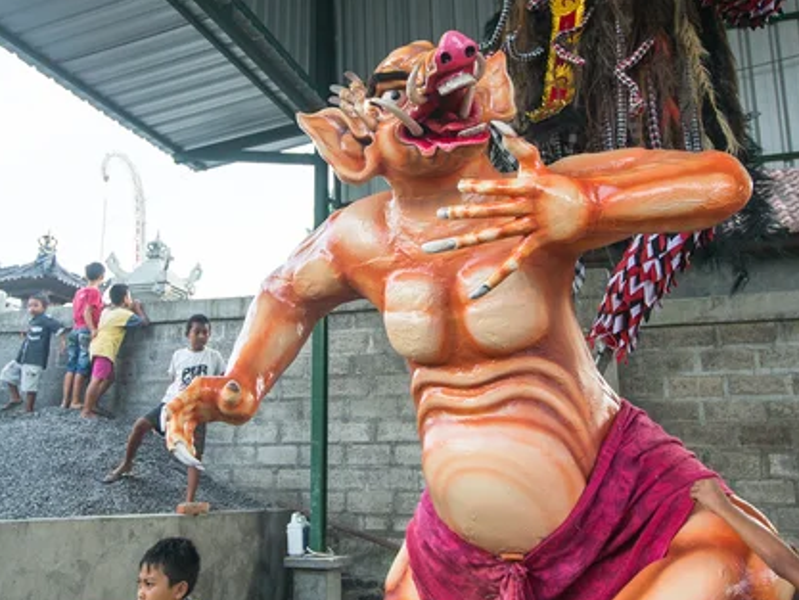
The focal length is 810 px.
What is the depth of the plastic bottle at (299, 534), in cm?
571.9
